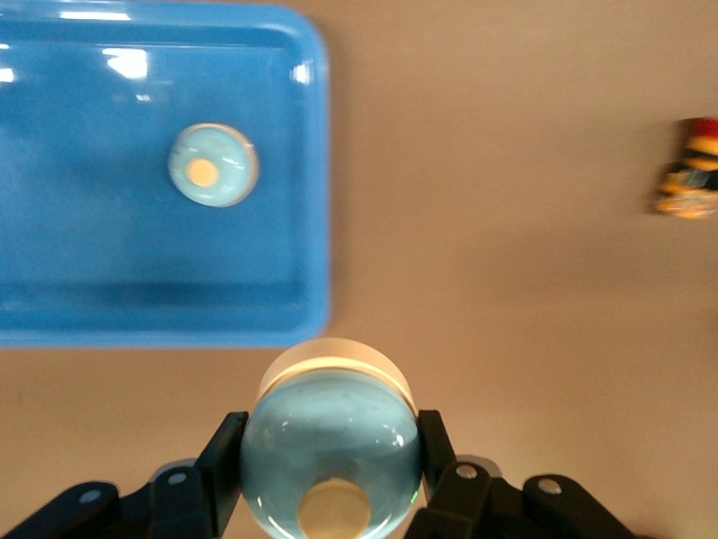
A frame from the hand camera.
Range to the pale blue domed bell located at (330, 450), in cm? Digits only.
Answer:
11.9
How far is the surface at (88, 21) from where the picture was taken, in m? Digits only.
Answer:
0.289
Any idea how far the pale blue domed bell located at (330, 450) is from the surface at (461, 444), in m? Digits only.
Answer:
0.401
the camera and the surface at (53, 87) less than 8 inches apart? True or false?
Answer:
False
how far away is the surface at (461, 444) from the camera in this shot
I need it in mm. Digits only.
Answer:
475
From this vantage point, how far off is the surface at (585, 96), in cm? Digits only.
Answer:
34.3
